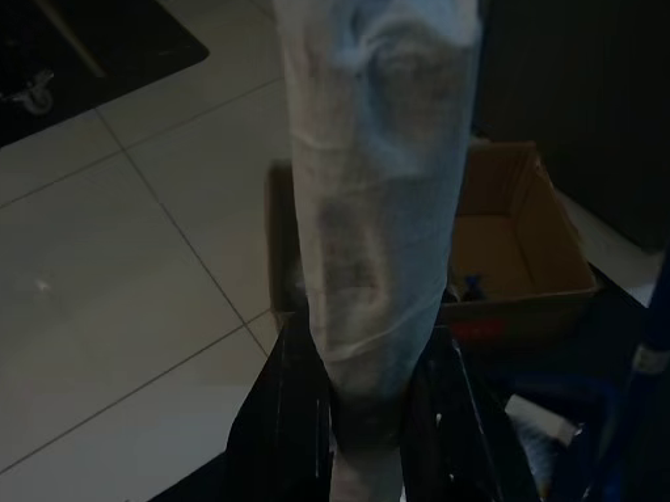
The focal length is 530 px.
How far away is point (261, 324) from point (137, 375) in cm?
20.9

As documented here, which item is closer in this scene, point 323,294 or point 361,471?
point 323,294

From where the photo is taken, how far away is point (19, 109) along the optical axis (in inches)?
45.40

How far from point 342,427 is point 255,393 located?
0.048 feet

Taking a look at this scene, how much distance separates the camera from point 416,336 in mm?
70

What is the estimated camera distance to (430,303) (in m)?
0.068

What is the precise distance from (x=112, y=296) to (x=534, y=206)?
0.706 m

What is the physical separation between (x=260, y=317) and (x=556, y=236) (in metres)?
0.470

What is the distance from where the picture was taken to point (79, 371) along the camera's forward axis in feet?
2.652

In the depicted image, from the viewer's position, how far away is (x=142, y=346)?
2.712ft

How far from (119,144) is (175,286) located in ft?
1.251

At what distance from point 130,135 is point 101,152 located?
0.069 m

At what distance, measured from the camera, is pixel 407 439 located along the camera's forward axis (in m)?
0.074

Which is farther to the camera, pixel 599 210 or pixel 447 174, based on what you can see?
pixel 599 210

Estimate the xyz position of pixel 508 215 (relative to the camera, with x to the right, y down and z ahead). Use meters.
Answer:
(0.300, -0.060, 0.911)

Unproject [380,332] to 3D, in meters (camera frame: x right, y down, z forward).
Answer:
(0.006, 0.011, 0.067)

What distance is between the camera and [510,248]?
0.885 meters

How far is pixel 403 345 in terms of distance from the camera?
6.9cm

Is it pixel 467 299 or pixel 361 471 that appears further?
pixel 467 299

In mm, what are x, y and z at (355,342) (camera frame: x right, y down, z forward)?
(3, 12, 68)

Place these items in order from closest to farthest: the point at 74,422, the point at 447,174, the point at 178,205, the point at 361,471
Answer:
the point at 447,174 < the point at 361,471 < the point at 74,422 < the point at 178,205

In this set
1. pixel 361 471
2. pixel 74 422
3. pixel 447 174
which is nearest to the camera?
pixel 447 174

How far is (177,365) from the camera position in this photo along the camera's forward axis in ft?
2.657
